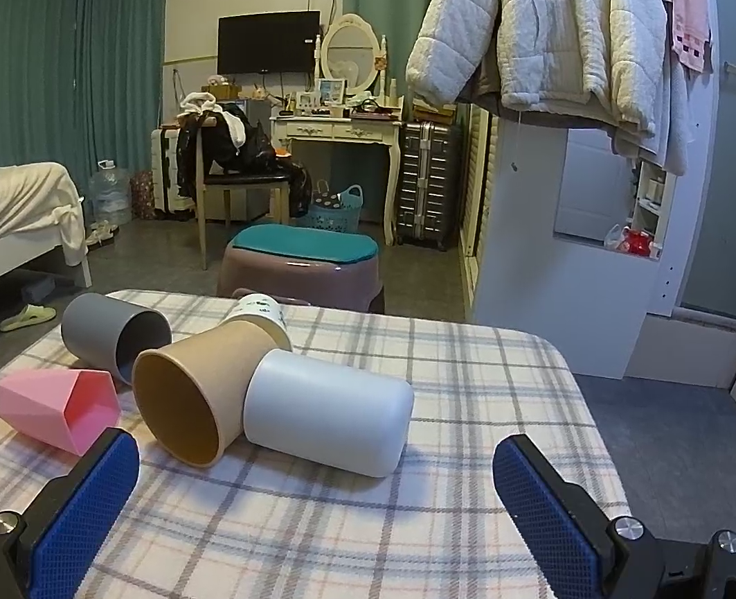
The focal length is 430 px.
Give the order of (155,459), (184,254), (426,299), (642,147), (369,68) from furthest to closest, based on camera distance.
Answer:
(369,68)
(184,254)
(426,299)
(642,147)
(155,459)

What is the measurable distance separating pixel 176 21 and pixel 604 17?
2.955 metres

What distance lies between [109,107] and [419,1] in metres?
2.553

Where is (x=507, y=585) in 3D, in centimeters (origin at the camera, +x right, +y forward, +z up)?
(8.6, 19.7, -16.2)

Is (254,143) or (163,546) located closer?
(163,546)

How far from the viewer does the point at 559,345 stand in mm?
1299

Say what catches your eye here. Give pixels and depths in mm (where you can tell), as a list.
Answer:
- pink faceted cup (59, 408): 218 mm
- grey cup (114, 339): 302 mm
- white cup (329, 410): 253 mm
- brown paper cup (197, 393)
- patterned paper cup (259, 313): 335 mm

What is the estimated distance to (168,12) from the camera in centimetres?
243.1

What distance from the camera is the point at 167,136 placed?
241.9 centimetres

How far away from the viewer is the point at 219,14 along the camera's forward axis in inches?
93.92

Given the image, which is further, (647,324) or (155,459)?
(647,324)

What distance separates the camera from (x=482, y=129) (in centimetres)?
187.4

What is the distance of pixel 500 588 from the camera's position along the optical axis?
0.195 meters

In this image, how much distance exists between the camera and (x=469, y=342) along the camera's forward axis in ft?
1.491

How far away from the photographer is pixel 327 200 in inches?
81.86

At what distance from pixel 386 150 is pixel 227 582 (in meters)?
2.445

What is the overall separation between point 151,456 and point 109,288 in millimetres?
1710

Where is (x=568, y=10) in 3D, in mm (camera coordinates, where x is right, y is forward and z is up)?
(509, 775, 693)
